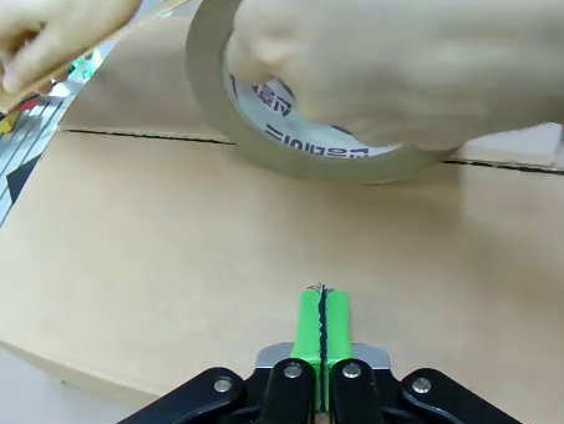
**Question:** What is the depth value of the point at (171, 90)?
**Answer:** 0.250 m

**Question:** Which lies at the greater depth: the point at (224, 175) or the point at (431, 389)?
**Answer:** the point at (224, 175)

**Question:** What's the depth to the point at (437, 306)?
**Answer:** 0.157 m

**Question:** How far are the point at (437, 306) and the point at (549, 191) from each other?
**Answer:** 0.082 m

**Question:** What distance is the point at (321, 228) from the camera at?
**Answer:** 0.182 m

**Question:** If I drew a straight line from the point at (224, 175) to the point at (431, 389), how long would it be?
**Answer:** 0.141 m

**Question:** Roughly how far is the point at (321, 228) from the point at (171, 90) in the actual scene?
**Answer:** 0.131 m

